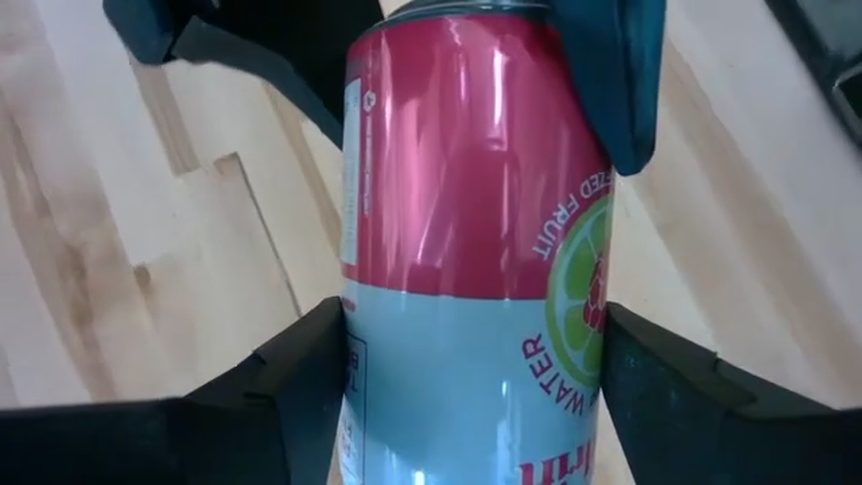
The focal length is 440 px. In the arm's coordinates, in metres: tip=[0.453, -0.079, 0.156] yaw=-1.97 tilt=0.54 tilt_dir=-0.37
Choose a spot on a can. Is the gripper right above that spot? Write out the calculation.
Can: at (480, 175)
Going straight down, the gripper lands at: (475, 323)
Offset right in the image ≈ -0.001 m
Offset up in the image ≈ 0.027 m
Image right, in the arm's axes = (cos(yaw), sin(yaw)) = (cos(-1.97), sin(-1.97)) = (-0.389, -0.921)
Image up, in the arm's axes = (-sin(yaw), cos(yaw)) = (0.921, -0.389)
Move = offset right × image right + offset up × image up = -0.001 × (-0.389, -0.921) + 0.027 × (0.921, -0.389) = (0.025, -0.010) m
Target = tip + move = (0.453, -0.079) + (0.025, -0.010) = (0.478, -0.089) m
Distance to move = √(0.025² + (-0.010)²) = 0.027 m
Lined up (within 0.02 m)? 0.027 ≥ 0.02, so no
